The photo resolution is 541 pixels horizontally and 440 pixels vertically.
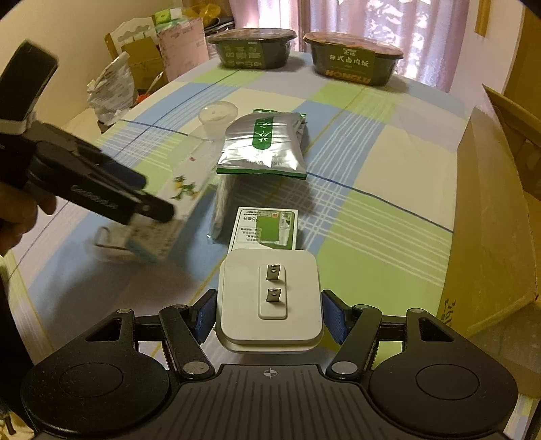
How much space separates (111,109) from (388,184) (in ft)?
3.931

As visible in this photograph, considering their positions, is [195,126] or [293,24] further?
[293,24]

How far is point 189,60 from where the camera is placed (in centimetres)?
106.1

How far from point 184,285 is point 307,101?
357mm

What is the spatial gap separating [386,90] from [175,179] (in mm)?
449

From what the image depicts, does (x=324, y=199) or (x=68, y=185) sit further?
(x=324, y=199)

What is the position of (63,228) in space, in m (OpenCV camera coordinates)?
(-0.298, -0.008, 0.273)

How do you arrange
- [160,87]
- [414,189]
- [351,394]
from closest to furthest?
[351,394] < [414,189] < [160,87]

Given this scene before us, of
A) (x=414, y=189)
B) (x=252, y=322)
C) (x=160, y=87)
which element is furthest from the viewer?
(x=160, y=87)

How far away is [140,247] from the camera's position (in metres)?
0.198

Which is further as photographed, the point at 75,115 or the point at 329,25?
the point at 75,115

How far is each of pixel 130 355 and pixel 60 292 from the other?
270mm

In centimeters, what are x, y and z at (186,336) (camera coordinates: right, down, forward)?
(-2.7, 3.2, 7.2)

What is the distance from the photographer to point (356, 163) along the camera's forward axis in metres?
0.301

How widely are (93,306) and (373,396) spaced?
10.60 inches

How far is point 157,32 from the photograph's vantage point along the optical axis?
2.564ft

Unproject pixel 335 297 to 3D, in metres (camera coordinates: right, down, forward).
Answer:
(0.031, 0.031, 0.118)

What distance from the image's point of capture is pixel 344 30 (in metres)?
1.033

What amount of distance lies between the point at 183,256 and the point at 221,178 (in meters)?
0.085

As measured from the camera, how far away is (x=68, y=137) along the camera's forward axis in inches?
6.63

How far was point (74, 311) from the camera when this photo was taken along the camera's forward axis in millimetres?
206

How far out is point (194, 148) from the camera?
1.116 ft

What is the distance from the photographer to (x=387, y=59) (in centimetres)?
35.7
